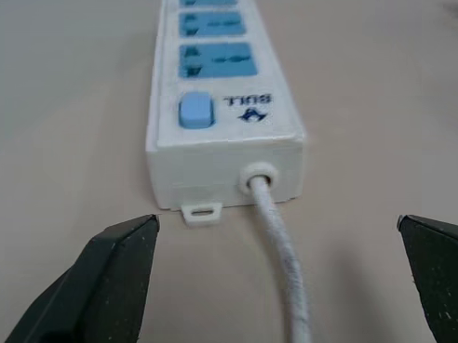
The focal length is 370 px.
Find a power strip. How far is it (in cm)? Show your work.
Pixel: (225, 125)
Opposite edges: (150, 103), (293, 103)
Size in pixels = 293 - 150 = 143 px
True size ≈ 5.5 cm
Depth = focal length * true size / size in pixels = 370 * 5.5 / 143 = 14.2 cm
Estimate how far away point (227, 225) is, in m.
0.146
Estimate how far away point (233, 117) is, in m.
0.134
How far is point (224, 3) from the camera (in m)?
0.208
